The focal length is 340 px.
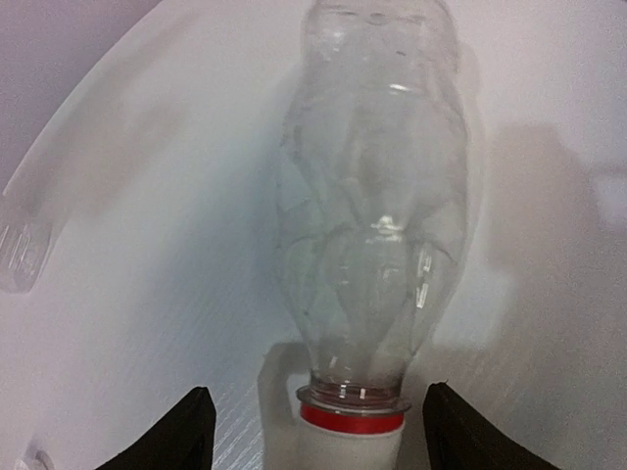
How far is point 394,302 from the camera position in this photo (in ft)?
0.346

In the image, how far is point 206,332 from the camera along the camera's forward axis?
13.0cm

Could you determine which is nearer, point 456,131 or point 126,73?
point 456,131

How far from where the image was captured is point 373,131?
0.449 ft

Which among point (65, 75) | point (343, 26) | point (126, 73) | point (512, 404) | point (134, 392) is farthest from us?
point (65, 75)

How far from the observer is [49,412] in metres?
0.139

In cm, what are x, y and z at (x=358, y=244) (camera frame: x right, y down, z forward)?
(1.5, 0.4, 11.5)

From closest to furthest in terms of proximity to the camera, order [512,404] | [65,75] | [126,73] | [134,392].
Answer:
1. [512,404]
2. [134,392]
3. [126,73]
4. [65,75]

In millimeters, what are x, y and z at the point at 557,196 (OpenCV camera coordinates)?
(96, -15, 107)

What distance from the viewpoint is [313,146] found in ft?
0.470

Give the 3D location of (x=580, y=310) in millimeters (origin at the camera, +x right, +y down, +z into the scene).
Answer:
(94, 27, 90)

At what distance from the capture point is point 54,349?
0.510 feet

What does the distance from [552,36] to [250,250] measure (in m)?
0.205

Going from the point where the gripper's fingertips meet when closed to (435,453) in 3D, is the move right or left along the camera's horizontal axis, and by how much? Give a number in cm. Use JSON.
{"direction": "right", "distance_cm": 3.4}

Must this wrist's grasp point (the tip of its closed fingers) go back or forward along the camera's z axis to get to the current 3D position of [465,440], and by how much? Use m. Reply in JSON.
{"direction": "back", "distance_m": 0.030}

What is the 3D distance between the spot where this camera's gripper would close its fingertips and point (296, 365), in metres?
0.023

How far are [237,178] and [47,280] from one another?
16.3 centimetres

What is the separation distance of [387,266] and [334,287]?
19 millimetres

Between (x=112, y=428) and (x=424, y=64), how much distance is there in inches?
9.52

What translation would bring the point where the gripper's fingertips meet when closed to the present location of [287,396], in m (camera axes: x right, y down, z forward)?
(-0.011, 0.006, 0.017)

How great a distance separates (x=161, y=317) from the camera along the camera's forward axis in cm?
14.0

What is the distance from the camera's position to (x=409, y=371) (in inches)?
4.02

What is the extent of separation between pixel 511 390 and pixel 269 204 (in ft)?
0.395

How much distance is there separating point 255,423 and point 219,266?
2.63 inches

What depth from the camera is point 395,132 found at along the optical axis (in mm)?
134

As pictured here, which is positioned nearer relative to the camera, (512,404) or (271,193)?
(512,404)

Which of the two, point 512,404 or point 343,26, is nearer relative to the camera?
point 512,404
